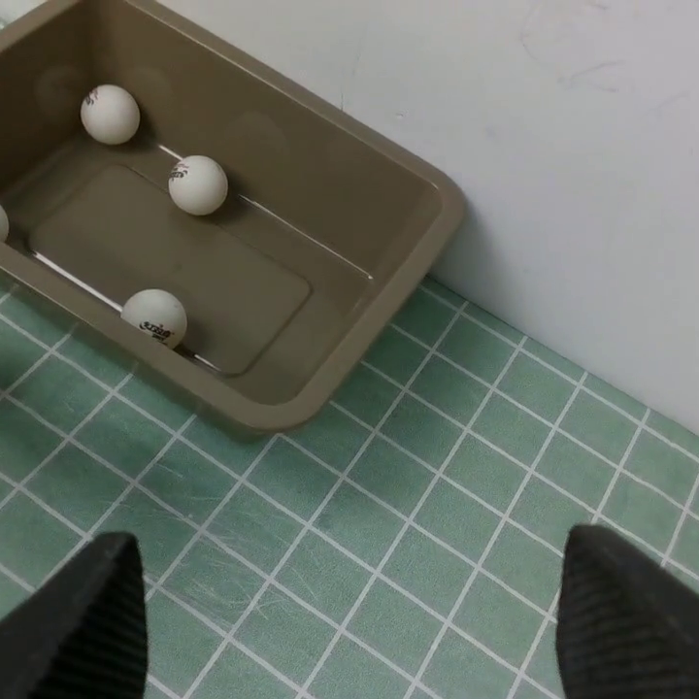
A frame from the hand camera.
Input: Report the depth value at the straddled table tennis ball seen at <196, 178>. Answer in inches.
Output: About 23 inches.
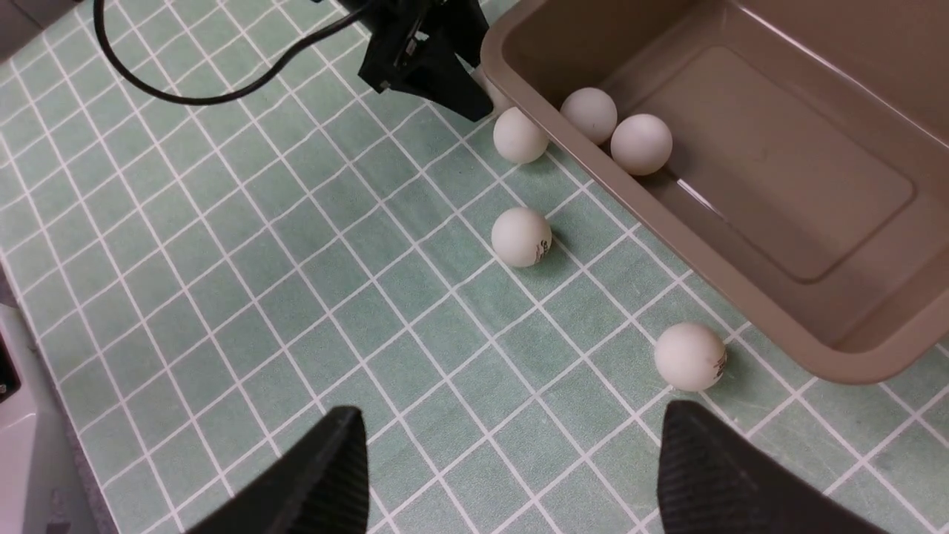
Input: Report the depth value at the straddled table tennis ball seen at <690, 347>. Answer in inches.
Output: About 15 inches.
